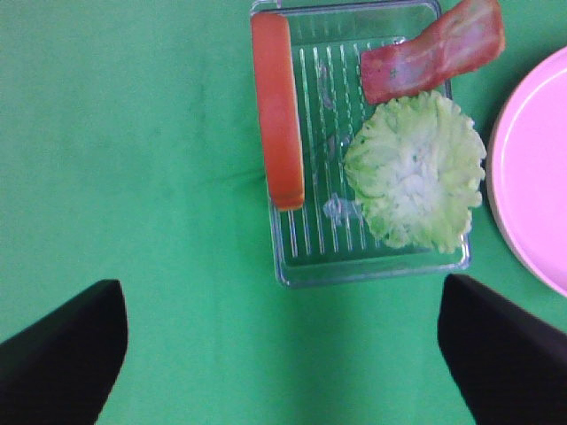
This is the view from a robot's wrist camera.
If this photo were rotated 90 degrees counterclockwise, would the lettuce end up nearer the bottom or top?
top
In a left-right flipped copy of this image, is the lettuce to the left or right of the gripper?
left
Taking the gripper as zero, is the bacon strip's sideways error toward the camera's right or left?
right
